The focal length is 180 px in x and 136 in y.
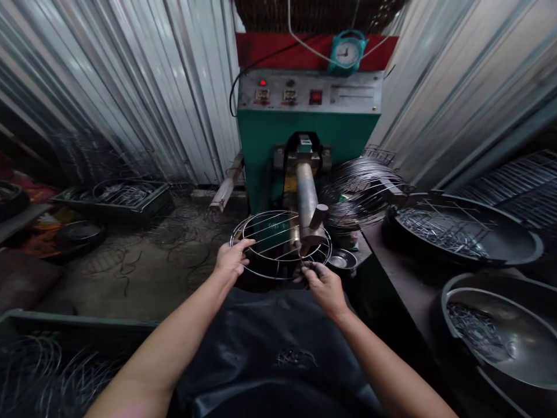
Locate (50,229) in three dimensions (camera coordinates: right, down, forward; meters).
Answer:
(-1.519, 0.186, 1.175)

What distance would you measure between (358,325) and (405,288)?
37.7 centimetres

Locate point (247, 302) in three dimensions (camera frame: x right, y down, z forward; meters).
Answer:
(-0.087, 0.341, 0.493)

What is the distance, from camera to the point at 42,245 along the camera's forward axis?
3.651 feet

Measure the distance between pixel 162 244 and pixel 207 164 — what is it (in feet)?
2.62

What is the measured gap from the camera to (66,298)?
3.221ft

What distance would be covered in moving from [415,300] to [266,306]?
1.406 feet

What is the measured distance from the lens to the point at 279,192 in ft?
2.26

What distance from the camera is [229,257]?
0.36 metres

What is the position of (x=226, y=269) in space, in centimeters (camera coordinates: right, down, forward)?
(-10.0, 15.3, 34.3)

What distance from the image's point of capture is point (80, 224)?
1.25 meters

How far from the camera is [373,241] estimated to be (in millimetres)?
712

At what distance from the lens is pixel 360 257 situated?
4.071 ft

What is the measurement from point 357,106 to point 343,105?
0.03 m

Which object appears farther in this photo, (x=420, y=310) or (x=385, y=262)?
(x=385, y=262)

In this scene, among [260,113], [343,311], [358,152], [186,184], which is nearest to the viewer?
[343,311]

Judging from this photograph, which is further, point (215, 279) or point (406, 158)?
point (406, 158)

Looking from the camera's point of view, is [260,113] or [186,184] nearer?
[260,113]

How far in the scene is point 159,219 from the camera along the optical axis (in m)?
1.31

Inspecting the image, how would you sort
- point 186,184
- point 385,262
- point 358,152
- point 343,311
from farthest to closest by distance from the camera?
point 186,184
point 385,262
point 358,152
point 343,311

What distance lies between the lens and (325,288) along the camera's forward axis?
1.051 feet

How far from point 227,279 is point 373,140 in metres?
1.31

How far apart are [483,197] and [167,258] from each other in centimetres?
202.2
